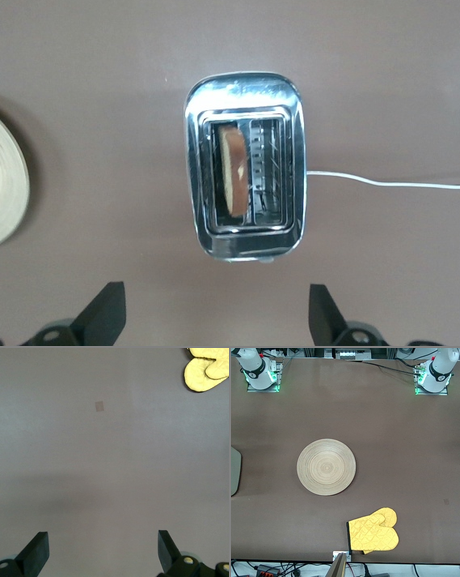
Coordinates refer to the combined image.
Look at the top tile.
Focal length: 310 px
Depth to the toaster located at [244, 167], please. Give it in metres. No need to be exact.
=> 0.35
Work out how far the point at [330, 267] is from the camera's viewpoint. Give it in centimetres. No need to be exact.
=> 63
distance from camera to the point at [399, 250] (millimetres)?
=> 619
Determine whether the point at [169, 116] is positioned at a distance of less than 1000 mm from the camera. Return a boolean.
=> True
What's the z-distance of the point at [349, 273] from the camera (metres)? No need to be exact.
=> 0.63
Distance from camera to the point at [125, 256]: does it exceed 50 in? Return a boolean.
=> False
